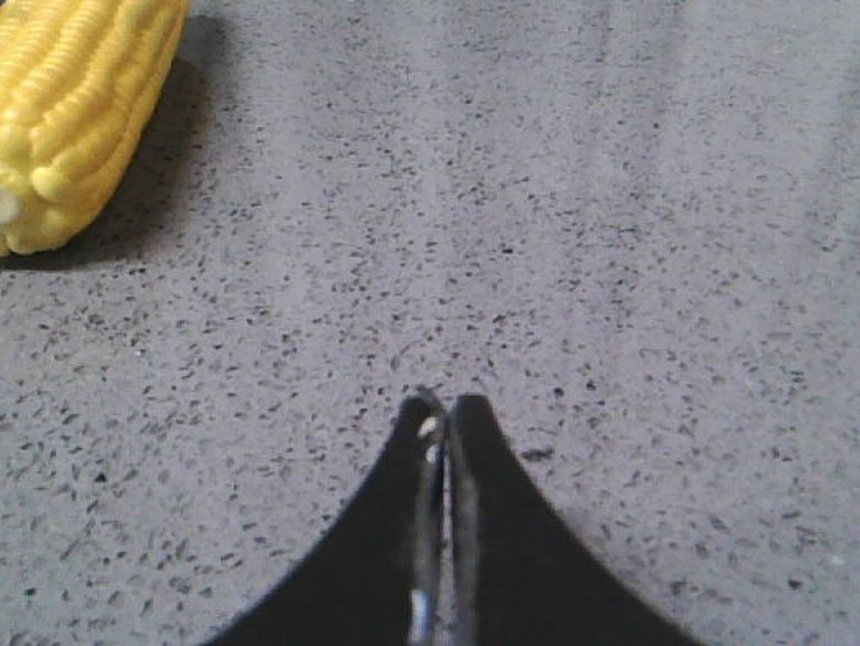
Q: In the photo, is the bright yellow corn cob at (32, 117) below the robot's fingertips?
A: No
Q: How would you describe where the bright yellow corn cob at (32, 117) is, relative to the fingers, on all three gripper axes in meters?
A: Left 0.094 m, up 0.030 m and forward 0.086 m
